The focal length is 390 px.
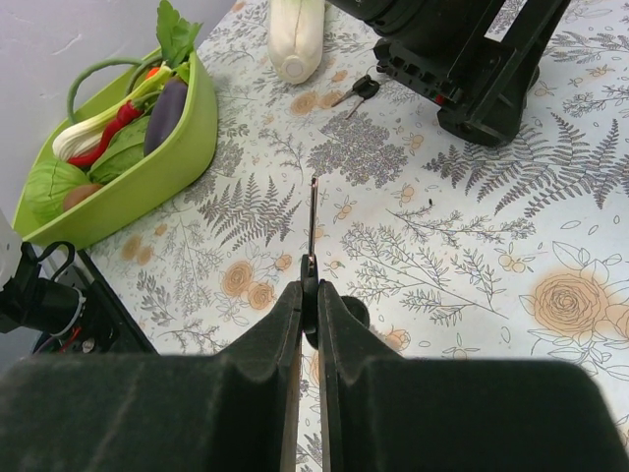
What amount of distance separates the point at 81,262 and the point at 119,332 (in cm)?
18.7

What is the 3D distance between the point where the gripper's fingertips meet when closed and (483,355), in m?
0.169

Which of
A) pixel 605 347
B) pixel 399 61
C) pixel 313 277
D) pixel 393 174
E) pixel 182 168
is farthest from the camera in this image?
pixel 182 168

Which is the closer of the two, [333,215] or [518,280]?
[518,280]

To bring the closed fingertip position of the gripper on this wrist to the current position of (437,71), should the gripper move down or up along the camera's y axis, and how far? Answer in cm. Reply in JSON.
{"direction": "up", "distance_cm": 13.3}

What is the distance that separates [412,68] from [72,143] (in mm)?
577

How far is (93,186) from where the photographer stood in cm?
55.4

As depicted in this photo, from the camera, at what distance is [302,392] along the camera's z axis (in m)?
0.309

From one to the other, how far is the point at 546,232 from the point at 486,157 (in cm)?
8.5

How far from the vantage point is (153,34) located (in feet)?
2.375

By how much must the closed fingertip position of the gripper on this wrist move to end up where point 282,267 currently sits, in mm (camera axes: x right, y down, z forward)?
(-30, 8, 231)

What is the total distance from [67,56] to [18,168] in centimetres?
21.1

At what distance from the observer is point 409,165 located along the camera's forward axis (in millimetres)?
361

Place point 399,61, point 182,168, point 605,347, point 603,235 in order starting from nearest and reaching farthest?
point 605,347
point 603,235
point 399,61
point 182,168

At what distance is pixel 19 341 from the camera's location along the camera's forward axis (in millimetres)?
565

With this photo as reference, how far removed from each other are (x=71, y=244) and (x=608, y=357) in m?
0.607

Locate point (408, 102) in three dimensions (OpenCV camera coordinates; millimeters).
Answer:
(97, -143, 399)

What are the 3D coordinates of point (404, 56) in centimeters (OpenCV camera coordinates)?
(6.6, -13.5, 28.3)

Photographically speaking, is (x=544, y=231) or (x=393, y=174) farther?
(x=393, y=174)

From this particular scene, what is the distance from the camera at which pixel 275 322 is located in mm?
100

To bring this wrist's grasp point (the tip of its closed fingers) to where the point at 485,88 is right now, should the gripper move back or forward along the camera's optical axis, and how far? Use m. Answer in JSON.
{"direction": "forward", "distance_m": 0.098}

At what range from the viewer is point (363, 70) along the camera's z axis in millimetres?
461

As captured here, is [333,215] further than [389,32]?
Yes

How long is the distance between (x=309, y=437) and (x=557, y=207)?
250 mm

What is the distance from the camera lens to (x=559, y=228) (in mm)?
271

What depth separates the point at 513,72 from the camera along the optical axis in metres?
0.242

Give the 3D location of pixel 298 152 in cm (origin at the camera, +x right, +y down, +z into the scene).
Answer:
(-1.9, -10.1, 44.8)
